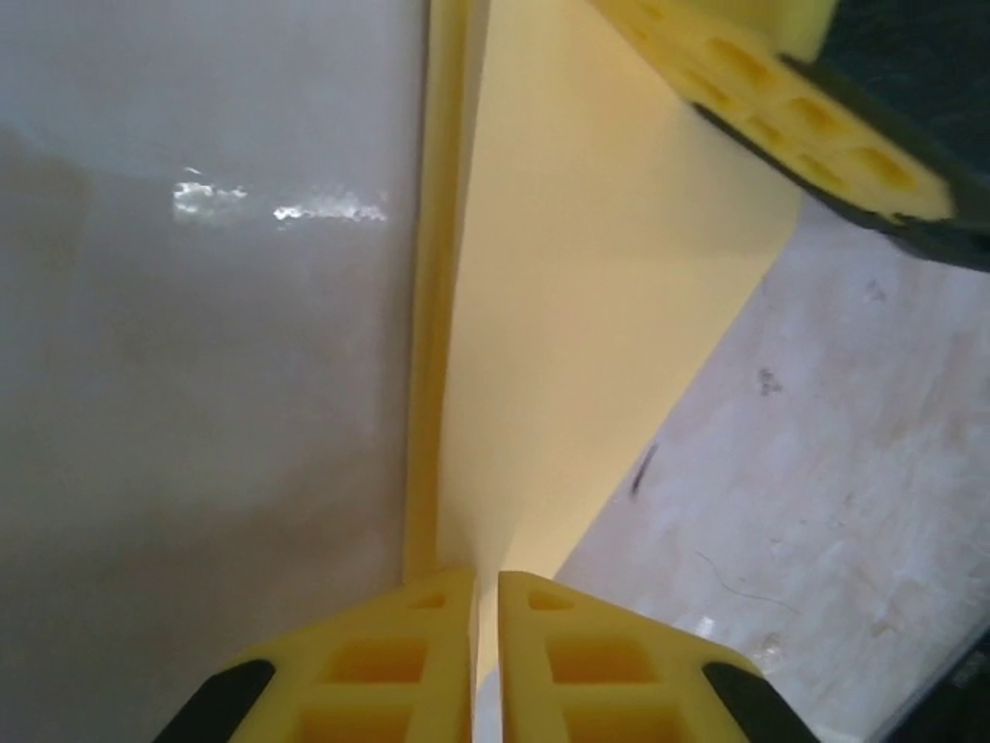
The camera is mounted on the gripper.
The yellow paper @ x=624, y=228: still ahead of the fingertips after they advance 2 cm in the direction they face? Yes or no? yes
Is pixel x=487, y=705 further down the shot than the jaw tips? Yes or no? Yes.
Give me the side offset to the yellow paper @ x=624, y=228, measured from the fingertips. Best guess: 0.9 in right.
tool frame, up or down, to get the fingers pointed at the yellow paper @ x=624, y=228 Move up.
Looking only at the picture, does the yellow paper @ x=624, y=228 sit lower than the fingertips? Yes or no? No.
